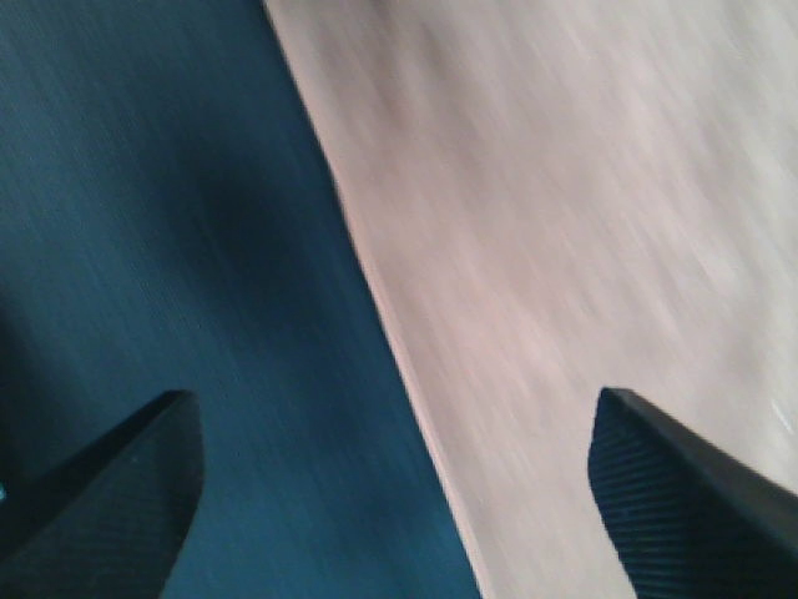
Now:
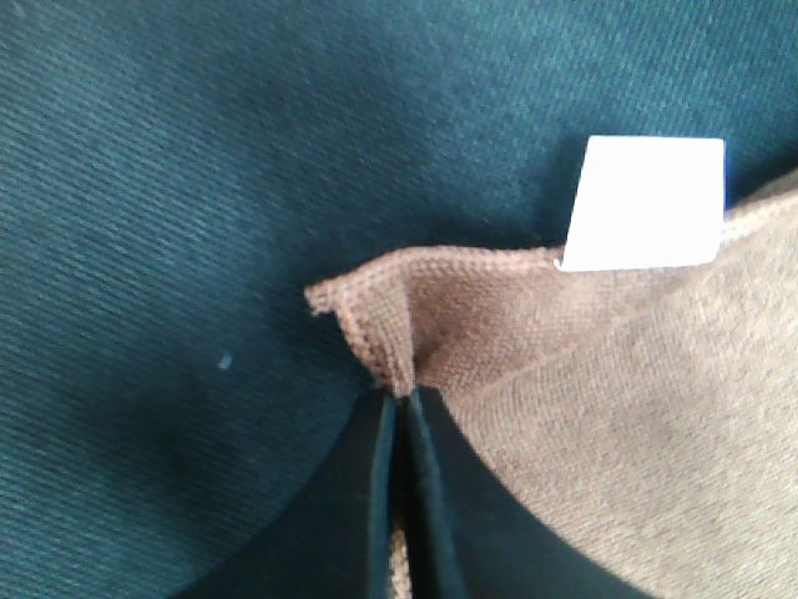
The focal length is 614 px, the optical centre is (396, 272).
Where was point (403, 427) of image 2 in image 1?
on the gripper
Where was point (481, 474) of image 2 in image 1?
on the gripper
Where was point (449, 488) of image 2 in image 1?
on the gripper
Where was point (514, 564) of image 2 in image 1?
on the gripper
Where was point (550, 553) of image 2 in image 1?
on the gripper
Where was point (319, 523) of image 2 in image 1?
on the gripper
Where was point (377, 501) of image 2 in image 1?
on the gripper
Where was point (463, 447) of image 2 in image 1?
on the gripper
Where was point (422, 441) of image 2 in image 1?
on the gripper
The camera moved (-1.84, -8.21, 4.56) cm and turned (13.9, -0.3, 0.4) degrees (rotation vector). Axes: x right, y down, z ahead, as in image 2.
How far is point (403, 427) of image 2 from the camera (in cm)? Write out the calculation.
Match in image 1: it moves with the camera, so can't triangulate
Depth ≈ 10.5 cm
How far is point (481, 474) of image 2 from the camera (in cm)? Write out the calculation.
Match in image 1: it moves with the camera, so can't triangulate
Depth ≈ 8.6 cm
